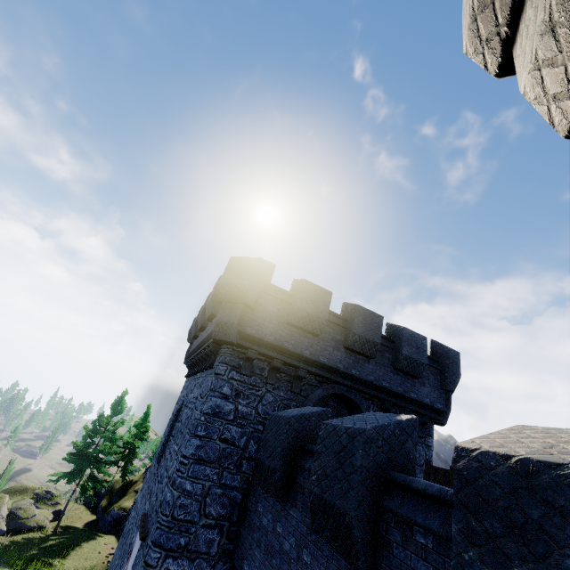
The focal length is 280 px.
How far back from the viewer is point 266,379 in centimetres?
999

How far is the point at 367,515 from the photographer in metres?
4.29

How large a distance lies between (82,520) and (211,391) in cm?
3643

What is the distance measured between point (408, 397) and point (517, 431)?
8.92m

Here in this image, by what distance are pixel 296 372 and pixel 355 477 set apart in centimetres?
608

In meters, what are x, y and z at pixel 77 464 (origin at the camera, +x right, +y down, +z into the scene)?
(-19.33, 16.76, 26.61)

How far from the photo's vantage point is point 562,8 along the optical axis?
1.70m

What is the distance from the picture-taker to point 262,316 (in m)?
10.3

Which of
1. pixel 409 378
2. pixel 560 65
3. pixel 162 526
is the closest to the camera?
pixel 560 65

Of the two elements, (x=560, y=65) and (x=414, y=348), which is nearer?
(x=560, y=65)

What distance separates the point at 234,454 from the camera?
8.89 metres

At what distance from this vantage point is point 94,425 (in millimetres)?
28578

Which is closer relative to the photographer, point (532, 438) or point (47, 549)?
point (532, 438)

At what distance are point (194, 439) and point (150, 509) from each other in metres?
3.52

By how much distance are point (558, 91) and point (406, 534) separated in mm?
5088

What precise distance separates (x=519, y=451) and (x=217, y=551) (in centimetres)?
880

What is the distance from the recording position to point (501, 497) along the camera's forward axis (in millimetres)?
2701

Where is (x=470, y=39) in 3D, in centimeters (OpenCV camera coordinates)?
(194, -256, 297)

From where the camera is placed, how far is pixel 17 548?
21.7 metres

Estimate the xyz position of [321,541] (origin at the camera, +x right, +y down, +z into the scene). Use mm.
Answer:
(674, 4687, 5199)

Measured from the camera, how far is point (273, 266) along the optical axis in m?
11.3

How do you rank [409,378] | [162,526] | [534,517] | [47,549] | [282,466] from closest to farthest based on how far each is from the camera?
[534,517], [282,466], [162,526], [409,378], [47,549]

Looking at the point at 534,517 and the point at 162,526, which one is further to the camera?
the point at 162,526
